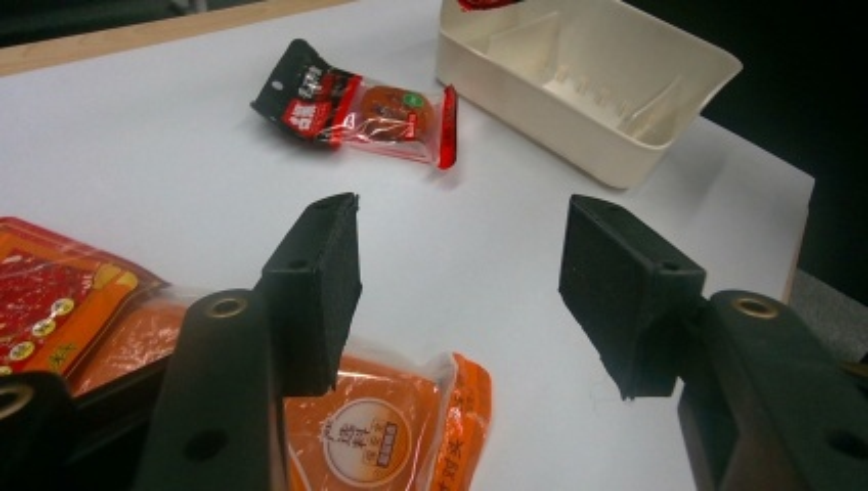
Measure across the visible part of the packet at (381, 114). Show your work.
Physical span: about 15.1 cm
Edges: (268, 79), (456, 138)
Span in the image = sqrt((456 - 268)^2 + (138 - 79)^2) = 197 px
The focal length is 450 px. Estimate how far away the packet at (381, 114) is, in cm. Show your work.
Depth = focal length * physical span / span in the image = 450 * 15.1 / 197 = 34.5 cm
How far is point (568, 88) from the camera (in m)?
0.465
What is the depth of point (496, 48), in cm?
39.0
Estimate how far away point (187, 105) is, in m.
0.330
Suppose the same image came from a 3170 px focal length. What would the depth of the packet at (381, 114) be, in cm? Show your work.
Depth = focal length * physical span / span in the image = 3170 * 15.1 / 197 = 243.0 cm
